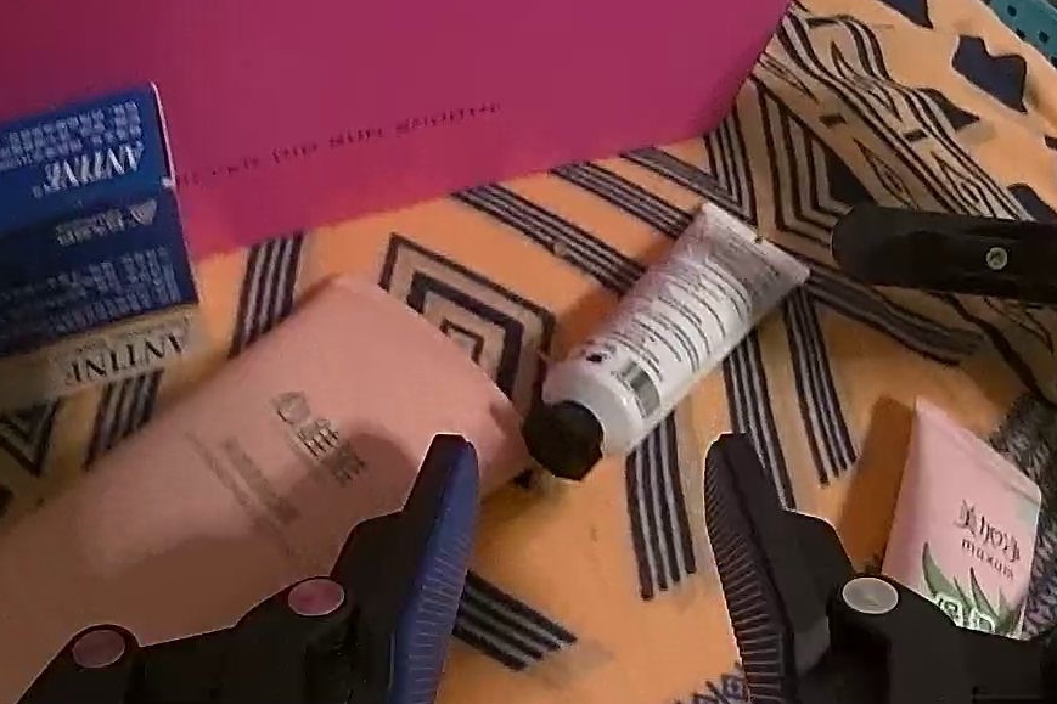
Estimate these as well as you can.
Direction check: does moving the white squeeze tube at [723, 277] to the pale pink tube at [249, 480] mean going left or right in the image?
Answer:
left
Relative to the white squeeze tube at [723, 277], is the pale pink tube at [249, 480] up or down in the image?
Answer:
down
Is the white squeeze tube at [723, 277] narrow enough for fingers limited to a 13 mm opening? Answer yes or no.
Answer:
no
To be at the pale pink tube at [249, 480], must the white squeeze tube at [723, 277] go farther from the camera or closer to it?
Answer:
closer
